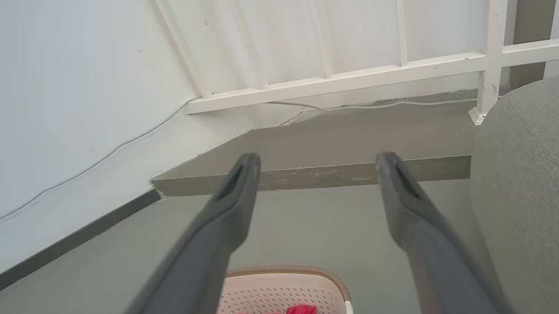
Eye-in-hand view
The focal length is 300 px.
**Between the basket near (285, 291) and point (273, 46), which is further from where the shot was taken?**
point (273, 46)

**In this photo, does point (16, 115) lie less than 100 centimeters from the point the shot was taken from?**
Yes.

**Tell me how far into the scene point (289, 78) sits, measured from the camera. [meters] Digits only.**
1.01

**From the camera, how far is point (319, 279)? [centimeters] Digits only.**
45

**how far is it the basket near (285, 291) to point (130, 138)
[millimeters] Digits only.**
642

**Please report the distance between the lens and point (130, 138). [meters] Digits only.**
0.88

